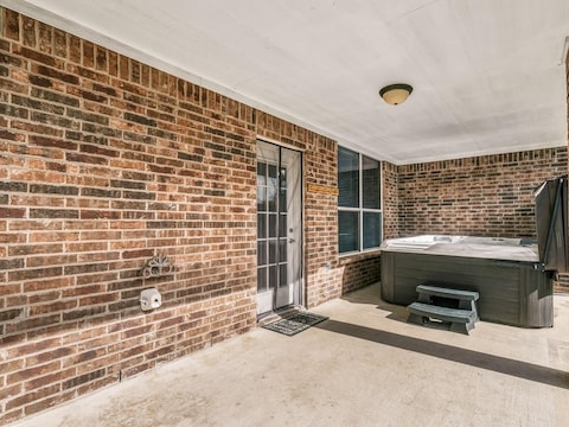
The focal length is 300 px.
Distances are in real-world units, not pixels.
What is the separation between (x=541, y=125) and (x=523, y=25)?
277 cm

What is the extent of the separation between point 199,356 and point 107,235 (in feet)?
4.36

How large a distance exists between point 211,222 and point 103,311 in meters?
1.12

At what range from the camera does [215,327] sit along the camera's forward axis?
307 centimetres

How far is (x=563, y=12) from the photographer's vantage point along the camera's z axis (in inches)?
70.3

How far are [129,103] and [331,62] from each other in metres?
1.67

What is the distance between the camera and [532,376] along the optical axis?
220cm

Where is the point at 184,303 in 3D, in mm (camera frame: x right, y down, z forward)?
(-889, 810, 2834)

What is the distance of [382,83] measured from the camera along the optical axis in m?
2.89

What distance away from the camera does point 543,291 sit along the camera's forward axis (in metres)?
3.12

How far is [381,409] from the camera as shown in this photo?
1915mm

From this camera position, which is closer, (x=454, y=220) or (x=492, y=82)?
(x=492, y=82)

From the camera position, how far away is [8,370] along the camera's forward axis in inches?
78.1

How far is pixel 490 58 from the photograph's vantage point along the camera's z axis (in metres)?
2.37

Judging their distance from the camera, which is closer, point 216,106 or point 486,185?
point 216,106

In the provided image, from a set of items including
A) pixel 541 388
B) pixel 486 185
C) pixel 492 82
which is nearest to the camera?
pixel 541 388

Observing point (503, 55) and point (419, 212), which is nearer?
point (503, 55)

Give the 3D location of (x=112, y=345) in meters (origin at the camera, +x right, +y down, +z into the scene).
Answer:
(-1.28, 0.99, 2.40)

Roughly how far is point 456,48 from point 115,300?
326 cm

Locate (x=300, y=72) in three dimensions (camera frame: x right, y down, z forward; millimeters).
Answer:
(157, -1277, 2752)

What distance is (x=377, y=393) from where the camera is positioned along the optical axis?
82.6 inches

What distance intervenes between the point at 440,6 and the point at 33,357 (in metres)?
3.37

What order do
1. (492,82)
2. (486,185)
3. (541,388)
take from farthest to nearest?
(486,185) > (492,82) > (541,388)
